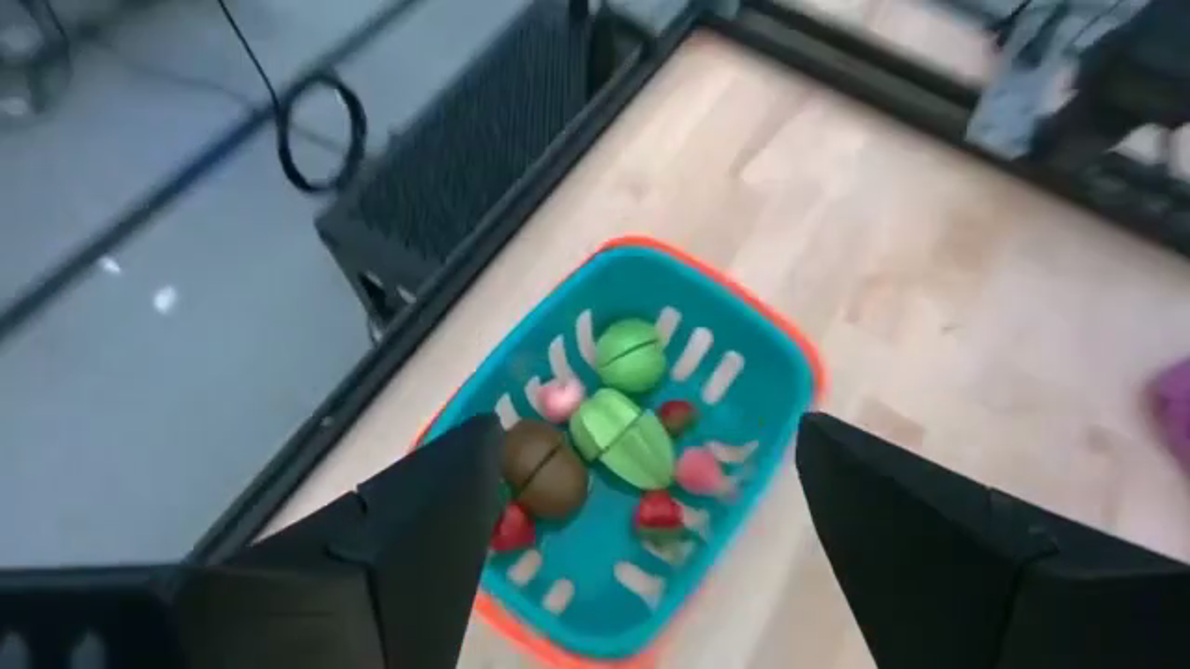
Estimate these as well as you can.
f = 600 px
**Does a 6.5 cm opening suffice to grasp the round light-green veined toy vegetable seen at (618, 430) across its width?**
yes

**What's the biggest dimension of the round light-green veined toy vegetable seen at (618, 430) (cm)? Use a full sentence.**
A ruler laid along the round light-green veined toy vegetable seen at (618, 430) would read about 6.8 cm.

**How far is the green ball seen at (629, 352) from where the picture was taken (cm)? Use a full sentence.**
From where the picture was taken, the green ball seen at (629, 352) is about 39.4 cm away.

**Planning a pinch grasp on the green ball seen at (629, 352): how wide is it (cm)? Use a full sentence.**
The real width of the green ball seen at (629, 352) is roughly 4.5 cm.

**What depth would a depth sensor at the camera report for the round light-green veined toy vegetable seen at (618, 430) (cm)? Use a full sentence.**
The camera depth at the round light-green veined toy vegetable seen at (618, 430) is 36.4 cm.

